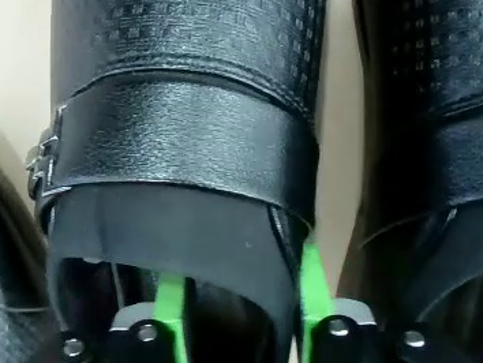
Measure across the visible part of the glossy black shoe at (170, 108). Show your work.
Real span ≈ 6.7 cm
Endpoints: (51, 100), (313, 119)
Span in pixels = √((313 - 51)² + (119 - 100)²) = 263 px
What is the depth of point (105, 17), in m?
0.114
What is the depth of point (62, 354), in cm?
9.2
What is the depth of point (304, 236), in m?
0.121
